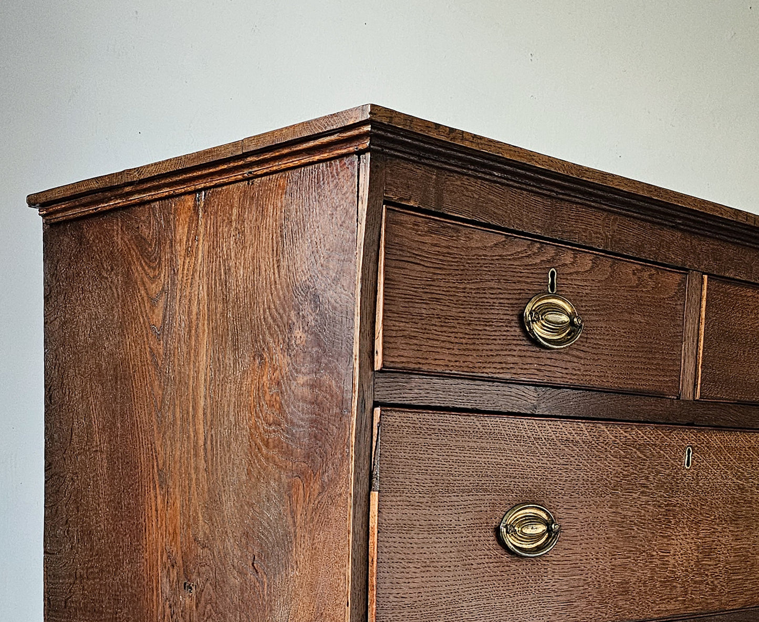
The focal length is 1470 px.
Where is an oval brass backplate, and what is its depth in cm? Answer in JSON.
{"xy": [529, 530], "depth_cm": 179.8}
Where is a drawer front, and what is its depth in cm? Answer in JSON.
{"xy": [490, 299], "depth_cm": 177.0}
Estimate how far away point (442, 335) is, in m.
1.719
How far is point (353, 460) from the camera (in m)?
1.633
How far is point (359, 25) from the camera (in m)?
2.626
